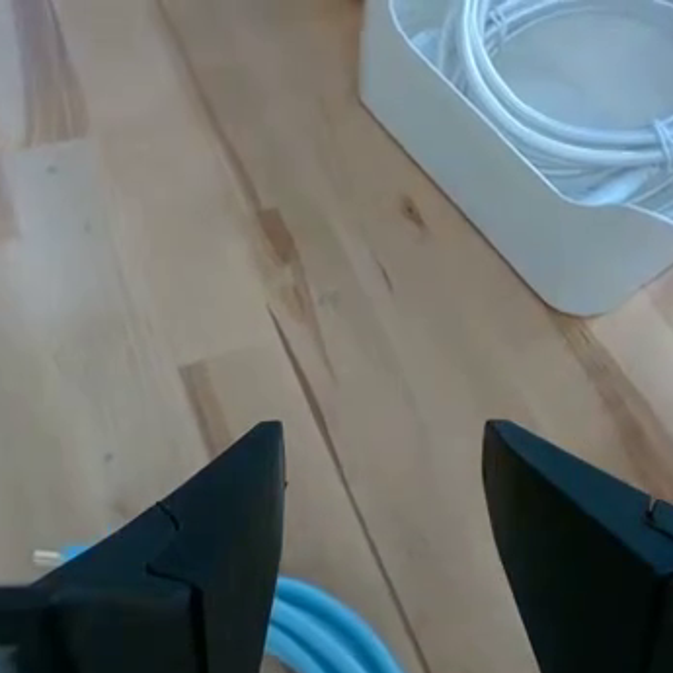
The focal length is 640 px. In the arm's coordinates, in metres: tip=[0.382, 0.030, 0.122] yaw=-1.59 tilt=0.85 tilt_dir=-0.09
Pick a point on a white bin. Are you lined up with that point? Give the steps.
White bin: at (586, 252)
Spot straight below the gripper: (336, 577)
Error right in the picture ≈ 0.097 m
Error up in the picture ≈ 0.122 m
Picture right, in the arm's axes = (cos(yaw), sin(yaw)) = (cos(-1.59), sin(-1.59)) = (-0.019, -1.000)
Picture up, in the arm's axes = (-sin(yaw), cos(yaw)) = (1.000, -0.019)
Move = error right · picture right + error up · picture up = 0.097 · (-0.019, -1.000) + 0.122 · (1.000, -0.019) = (0.120, -0.099) m
Target = tip + move = (0.382, 0.030) + (0.120, -0.099) = (0.502, -0.069) m
Distance to move = √(0.120² + (-0.099)²) = 0.156 m
Lined up (within 0.02 m)? 0.156 ≥ 0.02, so no
